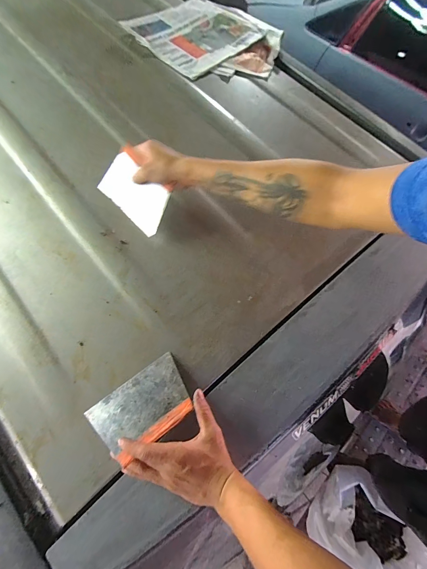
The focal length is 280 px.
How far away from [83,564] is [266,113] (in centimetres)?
91.4

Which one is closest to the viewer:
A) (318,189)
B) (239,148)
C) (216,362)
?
(318,189)

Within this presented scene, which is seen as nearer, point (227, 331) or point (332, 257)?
point (227, 331)

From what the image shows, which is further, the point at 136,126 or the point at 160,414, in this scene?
the point at 136,126

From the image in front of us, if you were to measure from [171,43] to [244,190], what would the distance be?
0.657 m

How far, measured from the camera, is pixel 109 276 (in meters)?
0.508

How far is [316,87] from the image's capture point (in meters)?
0.776

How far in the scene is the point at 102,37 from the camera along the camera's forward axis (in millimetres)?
773

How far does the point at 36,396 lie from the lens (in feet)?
1.440

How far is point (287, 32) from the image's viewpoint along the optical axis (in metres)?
1.996

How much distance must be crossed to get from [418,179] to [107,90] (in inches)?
28.63

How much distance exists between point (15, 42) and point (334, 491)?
163.1 centimetres

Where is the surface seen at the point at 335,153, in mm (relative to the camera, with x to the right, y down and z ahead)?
(284, -305, 652)

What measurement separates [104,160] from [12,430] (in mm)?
529

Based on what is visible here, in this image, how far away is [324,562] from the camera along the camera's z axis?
24.3 cm

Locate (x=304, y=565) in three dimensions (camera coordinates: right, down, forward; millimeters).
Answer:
(79, 245, 244)

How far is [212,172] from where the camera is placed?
42.2cm

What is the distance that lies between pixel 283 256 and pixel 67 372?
0.421 metres

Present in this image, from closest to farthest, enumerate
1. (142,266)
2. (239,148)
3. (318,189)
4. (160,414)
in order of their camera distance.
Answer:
(318,189)
(160,414)
(142,266)
(239,148)

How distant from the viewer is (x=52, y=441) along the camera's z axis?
41.3 cm

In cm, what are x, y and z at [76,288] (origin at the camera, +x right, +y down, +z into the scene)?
(-24.6, 0.7, 50.3)

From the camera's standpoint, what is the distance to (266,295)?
49.7cm

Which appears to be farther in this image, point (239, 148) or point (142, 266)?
point (239, 148)
